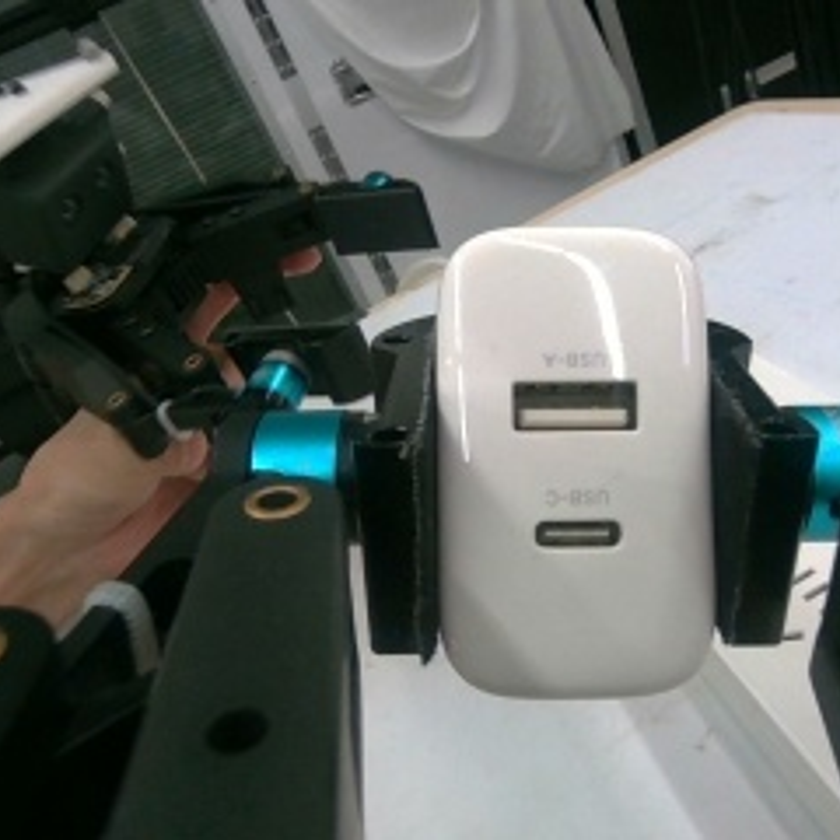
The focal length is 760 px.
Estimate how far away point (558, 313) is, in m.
0.097
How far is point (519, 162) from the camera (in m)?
1.806
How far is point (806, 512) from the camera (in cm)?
8.8
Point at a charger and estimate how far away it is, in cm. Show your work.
Pixel: (572, 509)
Opposite edges: (571, 228), (579, 697)
Size in the image = sqrt((579 - 571)**2 + (697 - 228)**2) = 469 px
Actual size ~ 6.0 cm
Depth = focal length * actual size / size in the image = 760 * 6.0 / 469 = 9.7 cm
